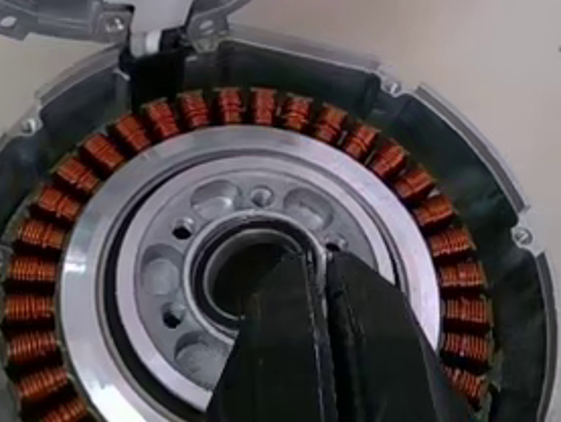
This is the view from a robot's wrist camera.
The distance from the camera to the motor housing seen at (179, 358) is 11.7 centimeters.
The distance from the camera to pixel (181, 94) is 14.1 centimeters.
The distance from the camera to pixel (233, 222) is 12.7 centimeters.
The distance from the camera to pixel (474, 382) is 12.4 centimeters.
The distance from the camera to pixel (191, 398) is 11.3 centimeters.
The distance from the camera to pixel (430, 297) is 12.7 centimeters.
